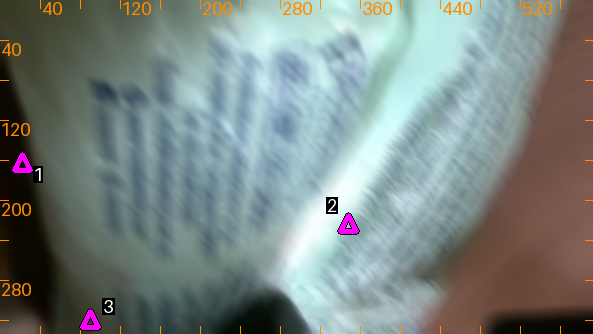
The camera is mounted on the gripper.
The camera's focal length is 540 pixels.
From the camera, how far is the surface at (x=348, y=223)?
That's 3.4 in.
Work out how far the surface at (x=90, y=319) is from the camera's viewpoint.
It's about 2.7 in away.
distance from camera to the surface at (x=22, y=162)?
Its depth is about 2.6 in.
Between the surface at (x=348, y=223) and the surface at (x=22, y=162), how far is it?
It comes to 1.9 in.
